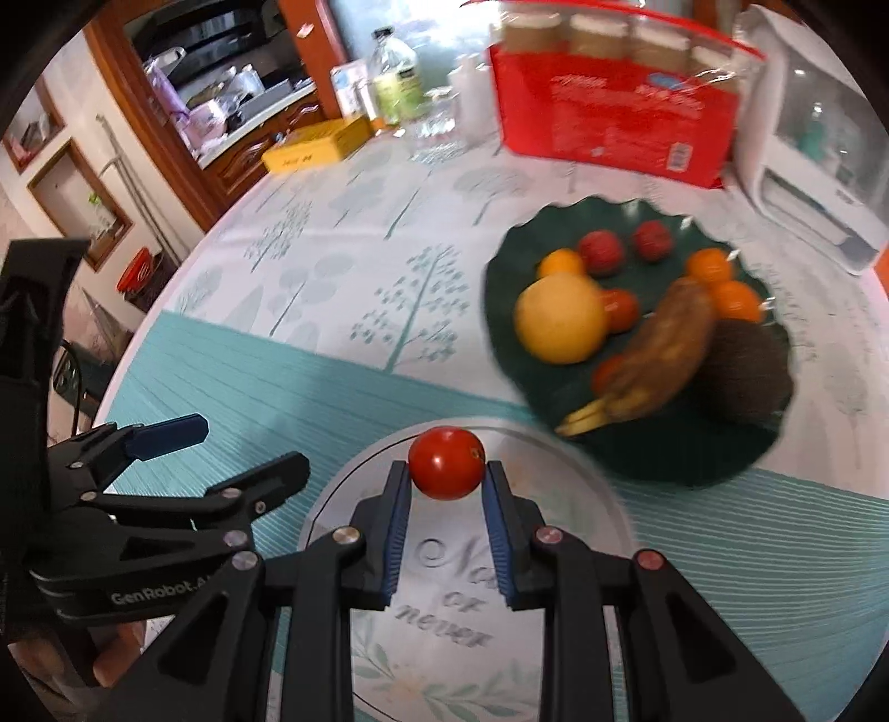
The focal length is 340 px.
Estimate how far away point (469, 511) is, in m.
0.178
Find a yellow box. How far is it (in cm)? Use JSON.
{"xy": [328, 141], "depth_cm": 39.9}
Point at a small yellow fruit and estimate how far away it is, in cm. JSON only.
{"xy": [560, 261], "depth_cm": 20.9}
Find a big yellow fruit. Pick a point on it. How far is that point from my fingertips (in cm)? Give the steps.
Where the fingertips would meet: at (448, 475), depth ≈ 12.9 cm
Big yellow fruit: at (560, 317), depth ≈ 17.0 cm
Ahead = object depth - fingertip depth = 17.0 - 12.9 = 4.1 cm
Right of the fingertips ≈ 5.9 cm
Down from the fingertips ≈ -7.0 cm
Total distance = sqrt(ahead^2 + right^2 + down^2) = sqrt(4.1^2 + 5.9^2 + (-7.0)^2) = 10.0 cm
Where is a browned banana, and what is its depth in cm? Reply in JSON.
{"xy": [668, 349], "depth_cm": 12.5}
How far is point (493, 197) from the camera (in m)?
0.304
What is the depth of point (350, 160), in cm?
42.4
